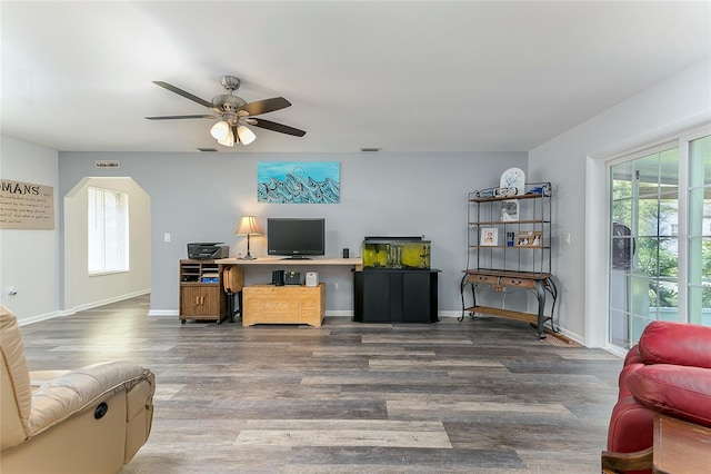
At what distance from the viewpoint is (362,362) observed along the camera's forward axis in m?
3.05

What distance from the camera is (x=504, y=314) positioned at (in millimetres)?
4133

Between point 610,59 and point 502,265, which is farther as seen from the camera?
point 502,265

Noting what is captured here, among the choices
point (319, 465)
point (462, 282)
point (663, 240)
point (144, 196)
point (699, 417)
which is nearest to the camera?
point (699, 417)

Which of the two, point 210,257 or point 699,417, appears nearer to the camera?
point 699,417

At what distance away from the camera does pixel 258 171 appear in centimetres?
488

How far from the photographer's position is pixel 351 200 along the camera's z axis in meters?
4.89

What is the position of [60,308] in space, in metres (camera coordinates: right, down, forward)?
(-4.39, 1.07, 4.87)

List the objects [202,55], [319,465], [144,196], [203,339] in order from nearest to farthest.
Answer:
1. [319,465]
2. [202,55]
3. [203,339]
4. [144,196]

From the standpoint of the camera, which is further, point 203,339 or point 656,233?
point 203,339

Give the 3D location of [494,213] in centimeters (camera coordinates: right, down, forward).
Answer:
(204, -35, 478)

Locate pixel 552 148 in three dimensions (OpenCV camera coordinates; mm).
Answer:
(2528, -1132, 4191)

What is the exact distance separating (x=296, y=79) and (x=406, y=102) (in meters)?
1.05

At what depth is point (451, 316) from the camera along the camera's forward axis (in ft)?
15.8

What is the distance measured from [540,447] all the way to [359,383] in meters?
1.27

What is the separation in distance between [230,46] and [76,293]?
5.07 meters

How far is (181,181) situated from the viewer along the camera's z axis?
4.90m

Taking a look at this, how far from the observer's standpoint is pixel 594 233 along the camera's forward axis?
3.48m

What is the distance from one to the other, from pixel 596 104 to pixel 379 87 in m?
2.09

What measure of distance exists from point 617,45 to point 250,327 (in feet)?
14.6

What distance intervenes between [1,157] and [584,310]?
285 inches

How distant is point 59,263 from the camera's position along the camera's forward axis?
487cm

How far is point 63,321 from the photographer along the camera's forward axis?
179 inches
